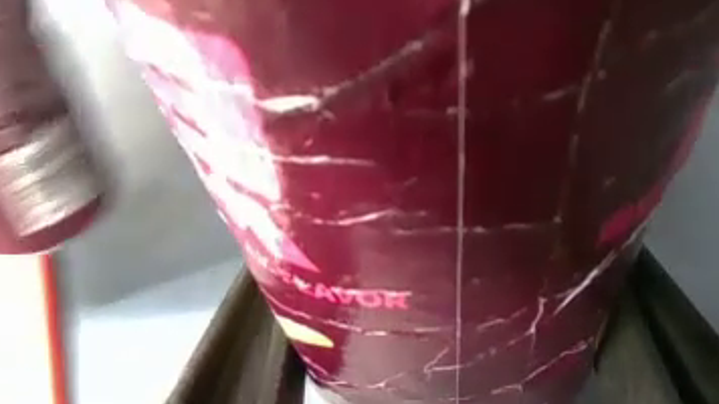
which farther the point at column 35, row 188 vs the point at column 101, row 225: point at column 101, row 225
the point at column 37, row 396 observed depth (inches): 10.0
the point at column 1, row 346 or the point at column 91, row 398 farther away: point at column 1, row 346
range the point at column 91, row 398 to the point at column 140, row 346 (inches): 1.0
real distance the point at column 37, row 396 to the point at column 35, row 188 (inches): 3.3
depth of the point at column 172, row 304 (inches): 10.4
